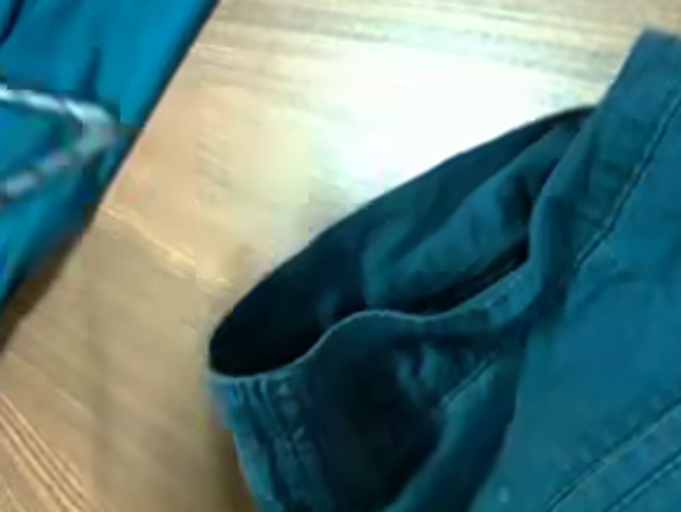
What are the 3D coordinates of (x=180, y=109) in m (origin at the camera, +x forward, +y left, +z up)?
(0.434, 0.090, 0.082)

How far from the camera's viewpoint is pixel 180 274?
15.78 inches

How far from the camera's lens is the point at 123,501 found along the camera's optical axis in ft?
1.259

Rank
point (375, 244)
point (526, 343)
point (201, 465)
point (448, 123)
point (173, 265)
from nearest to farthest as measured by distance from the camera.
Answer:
point (526, 343)
point (375, 244)
point (448, 123)
point (201, 465)
point (173, 265)

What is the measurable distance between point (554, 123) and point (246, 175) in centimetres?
16.9

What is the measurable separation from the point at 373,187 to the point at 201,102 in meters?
0.133

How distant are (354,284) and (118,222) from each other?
207 millimetres

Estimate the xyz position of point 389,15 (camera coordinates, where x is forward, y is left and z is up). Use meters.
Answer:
(0.364, -0.024, 0.115)

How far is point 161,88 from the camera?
44.5 cm

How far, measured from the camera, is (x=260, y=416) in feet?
0.792

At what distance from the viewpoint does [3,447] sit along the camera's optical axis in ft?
1.476

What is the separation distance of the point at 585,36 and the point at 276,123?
0.519ft

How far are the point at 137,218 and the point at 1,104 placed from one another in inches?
7.21

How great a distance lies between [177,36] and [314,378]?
26.7 centimetres

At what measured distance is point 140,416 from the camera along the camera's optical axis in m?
0.392

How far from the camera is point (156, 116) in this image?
445 mm

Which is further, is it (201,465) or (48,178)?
(201,465)

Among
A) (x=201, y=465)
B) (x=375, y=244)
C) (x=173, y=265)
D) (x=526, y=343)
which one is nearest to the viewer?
(x=526, y=343)

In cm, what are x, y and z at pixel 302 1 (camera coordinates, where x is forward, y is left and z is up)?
(40.0, 1.9, 13.3)

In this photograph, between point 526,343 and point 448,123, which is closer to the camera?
point 526,343

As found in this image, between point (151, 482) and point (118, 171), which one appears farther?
point (118, 171)

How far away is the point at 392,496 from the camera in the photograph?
262 mm

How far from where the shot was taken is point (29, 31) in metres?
0.499
